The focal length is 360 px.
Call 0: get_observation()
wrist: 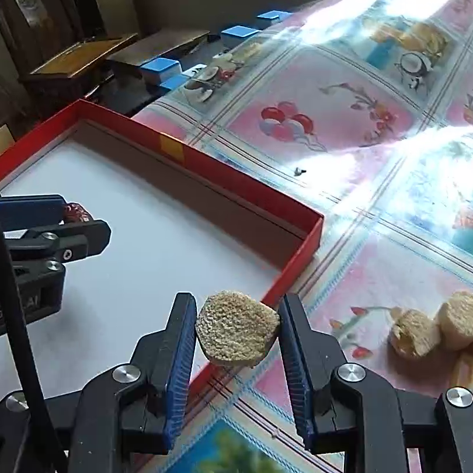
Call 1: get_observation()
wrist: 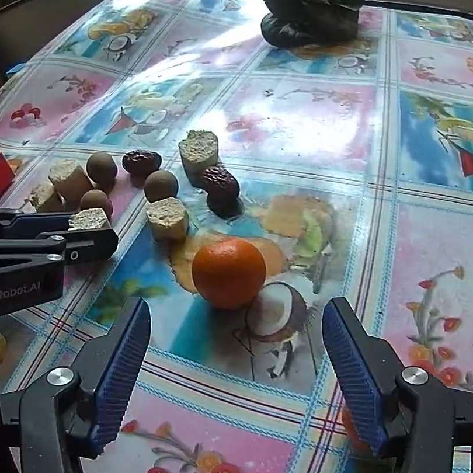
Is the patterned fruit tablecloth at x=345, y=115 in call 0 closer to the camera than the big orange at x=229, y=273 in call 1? no
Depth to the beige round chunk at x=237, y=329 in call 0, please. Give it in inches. 4.4 inches
